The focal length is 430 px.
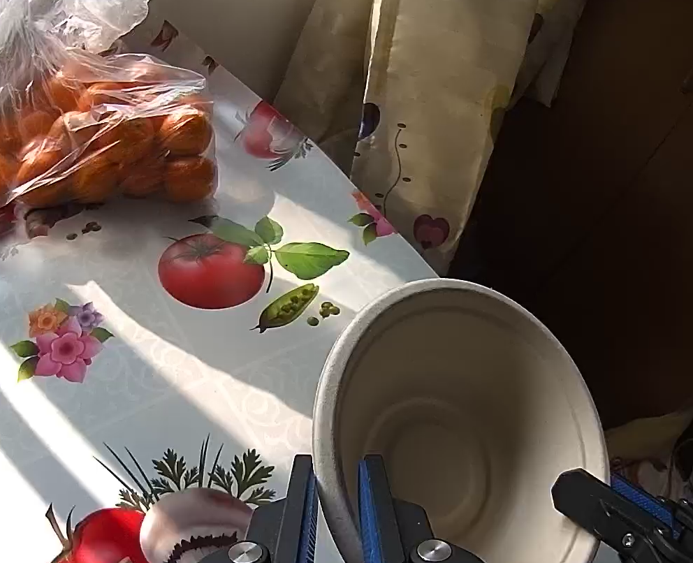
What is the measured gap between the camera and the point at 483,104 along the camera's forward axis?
0.42 m

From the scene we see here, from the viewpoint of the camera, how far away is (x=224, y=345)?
231 mm

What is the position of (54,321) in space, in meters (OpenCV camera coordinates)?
(-0.164, 0.016, 0.201)

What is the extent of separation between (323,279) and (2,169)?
0.813ft

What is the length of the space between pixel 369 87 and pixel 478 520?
405mm

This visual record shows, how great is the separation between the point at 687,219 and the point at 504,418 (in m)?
0.74

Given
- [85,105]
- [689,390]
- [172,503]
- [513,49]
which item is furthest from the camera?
[689,390]

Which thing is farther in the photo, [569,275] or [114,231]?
[569,275]

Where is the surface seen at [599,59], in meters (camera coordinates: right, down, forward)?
(0.494, -0.468, 0.664)

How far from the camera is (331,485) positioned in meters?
0.10

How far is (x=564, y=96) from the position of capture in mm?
739

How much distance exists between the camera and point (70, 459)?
157 millimetres

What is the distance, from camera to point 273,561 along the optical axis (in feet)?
0.23

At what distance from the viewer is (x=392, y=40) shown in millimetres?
394

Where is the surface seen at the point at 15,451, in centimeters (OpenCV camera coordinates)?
(-15.8, 7.3, 14.6)

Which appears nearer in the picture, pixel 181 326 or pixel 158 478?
pixel 158 478

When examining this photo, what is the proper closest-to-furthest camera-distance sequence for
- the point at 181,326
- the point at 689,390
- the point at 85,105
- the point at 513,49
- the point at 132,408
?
the point at 132,408 < the point at 181,326 < the point at 85,105 < the point at 513,49 < the point at 689,390

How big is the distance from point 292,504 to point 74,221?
0.858 ft

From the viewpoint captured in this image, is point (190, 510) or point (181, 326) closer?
point (190, 510)

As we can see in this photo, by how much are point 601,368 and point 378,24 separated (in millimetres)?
798

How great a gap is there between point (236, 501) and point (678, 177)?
2.810 feet

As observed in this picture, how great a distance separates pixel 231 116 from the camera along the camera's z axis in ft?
1.24

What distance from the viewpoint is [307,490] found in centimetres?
9.6
